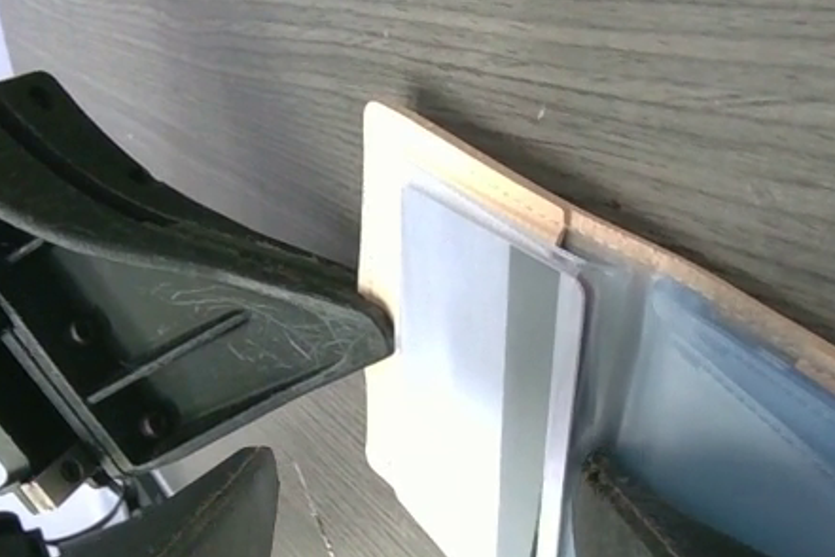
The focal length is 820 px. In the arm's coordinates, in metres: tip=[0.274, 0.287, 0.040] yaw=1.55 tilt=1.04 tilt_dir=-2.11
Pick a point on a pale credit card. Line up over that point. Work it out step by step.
Pale credit card: pixel (476, 360)
Going straight down, the gripper lands at: (521, 433)
Offset right in the picture ≈ -0.014 m
Offset up in the picture ≈ 0.011 m
Picture right, in the arm's axes = (cos(yaw), sin(yaw)) = (cos(1.55), sin(1.55)) = (0.021, 1.000)
Picture up, in the arm's axes = (-sin(yaw), cos(yaw)) = (-1.000, 0.021)
Move = offset right × picture right + offset up × picture up = -0.014 × (0.021, 1.000) + 0.011 × (-1.000, 0.021) = (-0.011, -0.014) m
New position = tip + move = (0.274, 0.287) + (-0.011, -0.014) = (0.263, 0.273) m
Length of the move = √((-0.011)² + (-0.014)²) = 0.018 m
Lined up before the move (within 0.02 m)? 0.018 < 0.02, so yes
